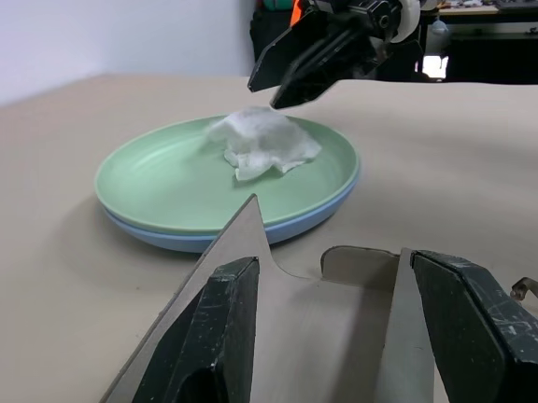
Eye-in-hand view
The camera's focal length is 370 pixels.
depth order the light blue plate near [278, 232] vs the mint green plate near [169, 182] - farther:
the mint green plate
breadth of the tissue:
7 centimeters
